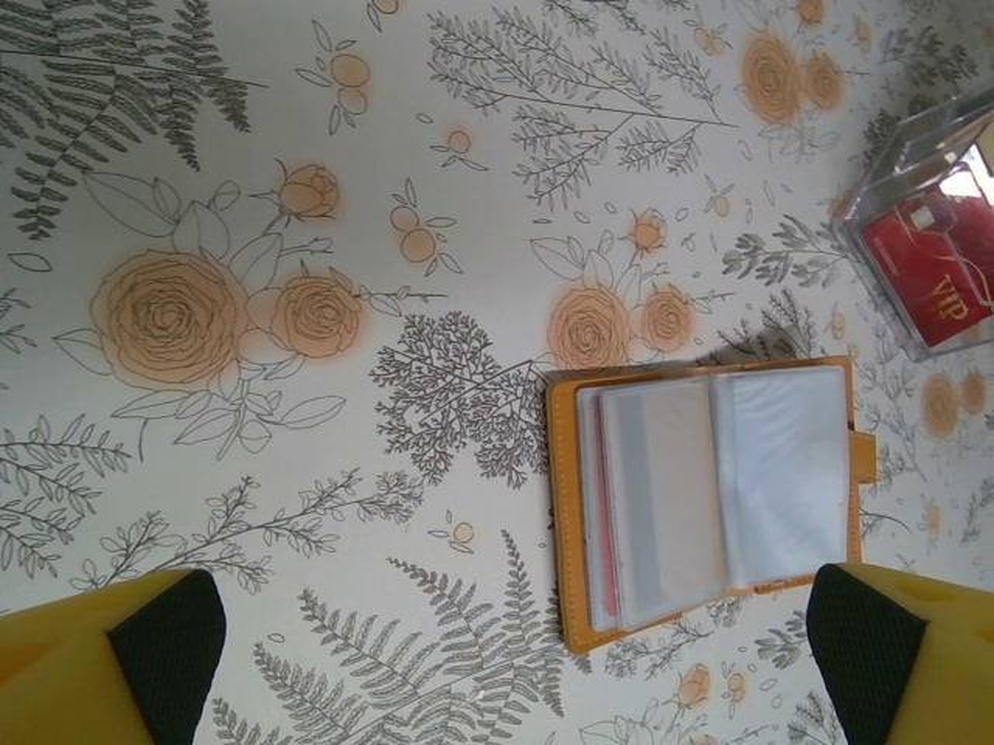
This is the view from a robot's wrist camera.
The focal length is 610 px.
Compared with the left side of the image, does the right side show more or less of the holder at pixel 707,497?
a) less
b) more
b)
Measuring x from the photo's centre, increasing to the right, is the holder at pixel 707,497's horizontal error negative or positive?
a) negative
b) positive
b)
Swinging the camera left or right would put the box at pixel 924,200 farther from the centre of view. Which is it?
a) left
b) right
a)
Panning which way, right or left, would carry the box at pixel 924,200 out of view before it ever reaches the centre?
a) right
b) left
b)
